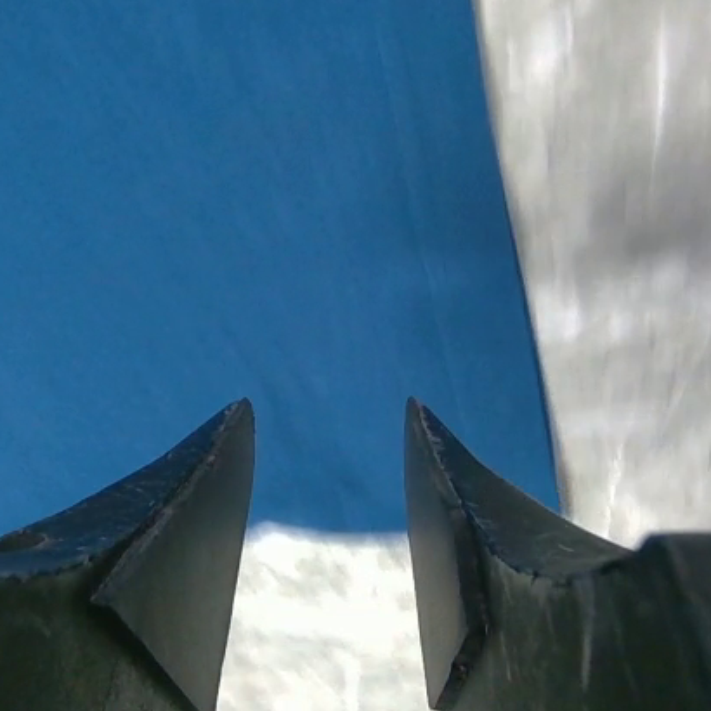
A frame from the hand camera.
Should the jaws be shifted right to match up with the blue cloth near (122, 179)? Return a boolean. false
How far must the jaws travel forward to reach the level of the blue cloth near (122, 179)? It's 0.084 m.
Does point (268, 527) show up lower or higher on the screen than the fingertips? Point (268, 527) is lower in the picture.
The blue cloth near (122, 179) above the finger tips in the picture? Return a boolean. True.
